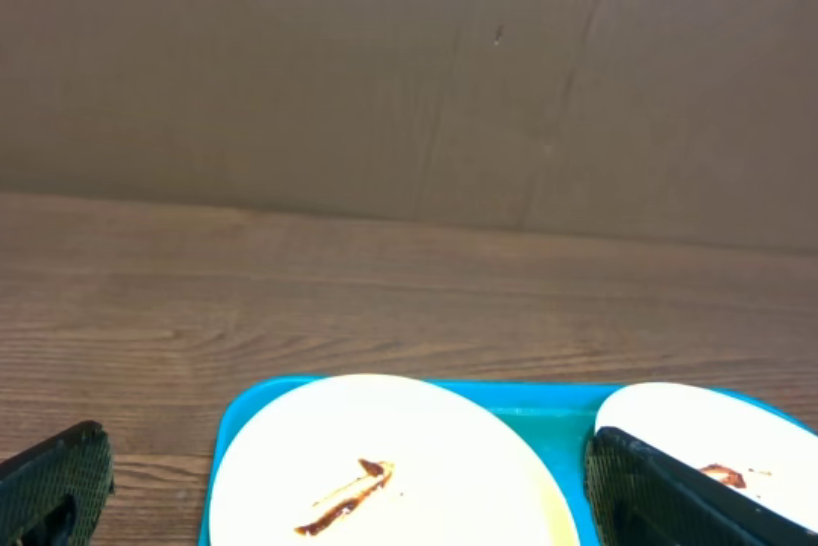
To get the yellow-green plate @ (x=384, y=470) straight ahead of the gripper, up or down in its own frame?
down
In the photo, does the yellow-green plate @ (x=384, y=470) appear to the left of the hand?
no
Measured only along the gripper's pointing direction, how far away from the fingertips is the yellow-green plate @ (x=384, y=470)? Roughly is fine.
approximately 14 centimetres
